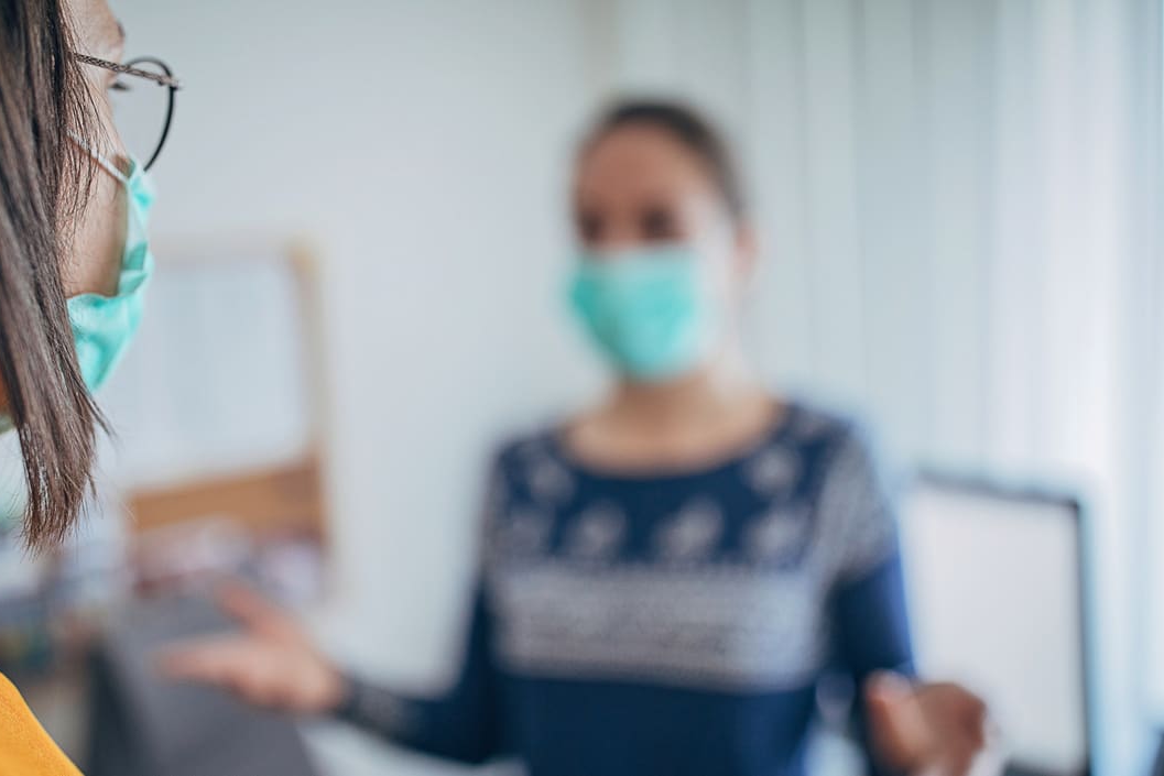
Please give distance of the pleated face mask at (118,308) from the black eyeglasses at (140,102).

15 centimeters

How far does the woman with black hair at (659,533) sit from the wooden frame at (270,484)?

57 centimeters

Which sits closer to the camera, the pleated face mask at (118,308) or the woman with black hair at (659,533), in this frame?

the pleated face mask

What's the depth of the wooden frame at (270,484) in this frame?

126 centimeters

